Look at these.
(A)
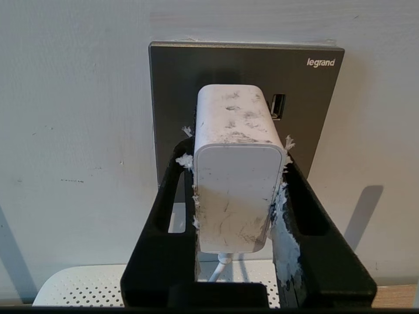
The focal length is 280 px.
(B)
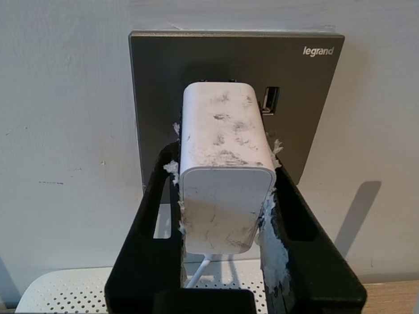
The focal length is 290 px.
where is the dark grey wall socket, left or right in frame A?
right
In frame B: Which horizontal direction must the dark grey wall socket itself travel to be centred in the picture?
left
